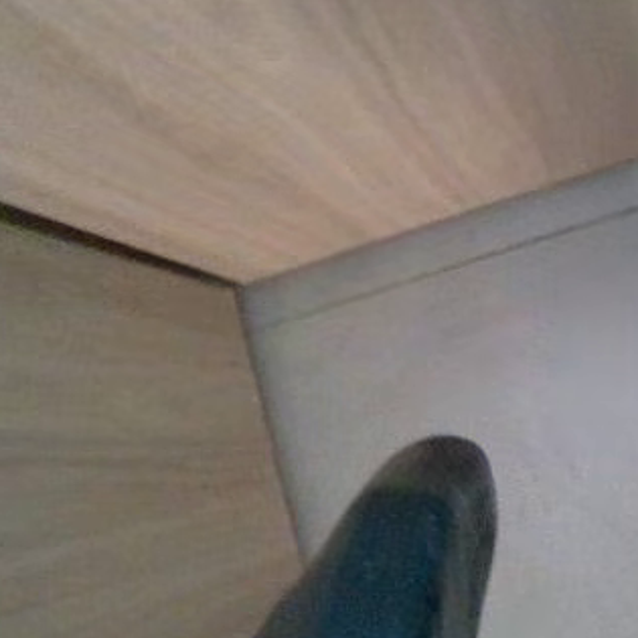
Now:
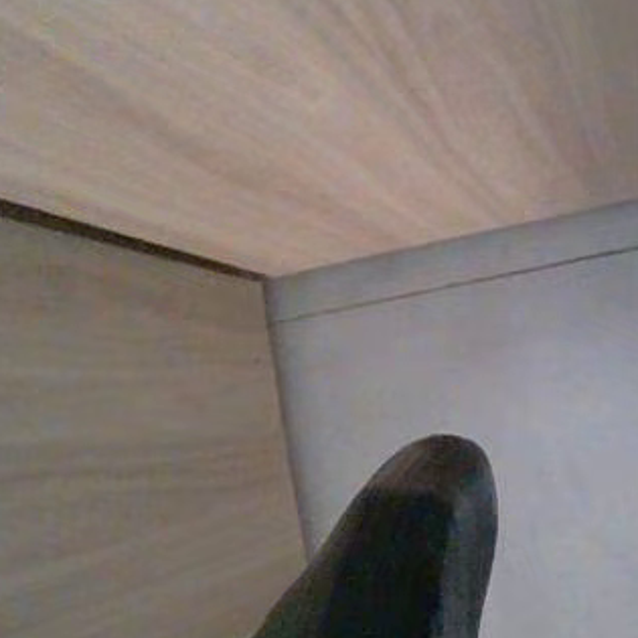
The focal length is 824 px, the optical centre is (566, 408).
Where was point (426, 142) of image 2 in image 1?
[383, 106]
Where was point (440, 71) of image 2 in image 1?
[389, 16]
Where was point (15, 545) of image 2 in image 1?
[6, 532]
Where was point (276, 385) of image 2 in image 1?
[257, 389]
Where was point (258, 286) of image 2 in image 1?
[232, 293]
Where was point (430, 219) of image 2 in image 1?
[395, 204]
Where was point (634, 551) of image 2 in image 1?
[627, 519]
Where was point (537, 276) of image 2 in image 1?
[506, 258]
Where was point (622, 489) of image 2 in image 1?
[609, 458]
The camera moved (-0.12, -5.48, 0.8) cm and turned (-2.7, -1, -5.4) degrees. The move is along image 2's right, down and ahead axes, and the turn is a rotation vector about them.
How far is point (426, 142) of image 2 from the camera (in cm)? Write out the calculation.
In image 1: (383, 106)
Lens distortion: small
Corrected for the turn = (383, 106) rotated by (2.7, 1, 5.4) degrees = (426, 47)
Shift in y = 47 - 142 = -95 px
Pixels from centre = 47 - 408 = -361 px
Depth = (focal length · move down - pixels from centre · move ahead) / shift = (824 · (-5.48) - (-361) · 0.8) / (-95) = (-4515.52 - (-288.8)) / (-95) = -4226.72 / (-95) = 44.5 cm
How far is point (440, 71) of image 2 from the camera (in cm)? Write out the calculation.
In image 1: (389, 16)
Lens distortion: small
Corrected for the turn = (389, 16) rotated by (2.7, 1, 5.4) degrees = (440, -46)
Shift in y = -46 - 71 = -117 px
Pixels from centre = -46 - 408 = -454 px
Depth = (focal length · move down - pixels from centre · move ahead) / shift = (824 · (-5.48) - (-454) · 0.8) / (-117) = (-4515.52 - (-363.2)) / (-117) = -4152.32 / (-117) = 35.5 cm
